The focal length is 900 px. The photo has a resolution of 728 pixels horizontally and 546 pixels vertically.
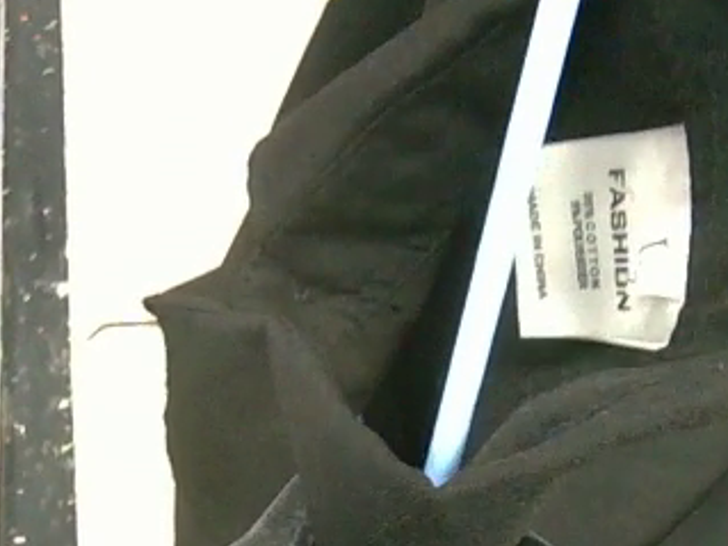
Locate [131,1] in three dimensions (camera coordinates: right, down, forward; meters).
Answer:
(-0.124, -0.143, 0.501)

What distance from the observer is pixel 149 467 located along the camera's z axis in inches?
14.39

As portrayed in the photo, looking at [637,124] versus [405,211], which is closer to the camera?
[637,124]

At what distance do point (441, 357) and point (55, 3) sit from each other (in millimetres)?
422

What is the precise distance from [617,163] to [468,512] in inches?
2.52

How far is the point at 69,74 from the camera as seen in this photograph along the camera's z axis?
47.7 centimetres

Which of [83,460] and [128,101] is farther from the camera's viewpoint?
[128,101]

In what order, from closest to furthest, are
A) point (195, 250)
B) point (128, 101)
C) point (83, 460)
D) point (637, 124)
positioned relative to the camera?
point (637, 124)
point (83, 460)
point (195, 250)
point (128, 101)

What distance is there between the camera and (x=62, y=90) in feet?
1.565

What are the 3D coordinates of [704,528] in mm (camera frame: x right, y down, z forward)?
(119, 89, 302)

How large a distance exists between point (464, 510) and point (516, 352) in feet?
0.212

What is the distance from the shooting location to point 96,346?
397 mm

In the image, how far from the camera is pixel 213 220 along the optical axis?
1.400 feet

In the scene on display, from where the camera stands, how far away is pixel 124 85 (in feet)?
1.543

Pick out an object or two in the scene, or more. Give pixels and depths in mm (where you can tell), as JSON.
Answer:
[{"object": "hanger", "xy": [528, 140]}, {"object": "label", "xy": [608, 241], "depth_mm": 132}]

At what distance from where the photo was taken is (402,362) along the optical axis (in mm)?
164

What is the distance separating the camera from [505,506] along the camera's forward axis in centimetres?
8.3

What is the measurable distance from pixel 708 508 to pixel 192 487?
0.624ft
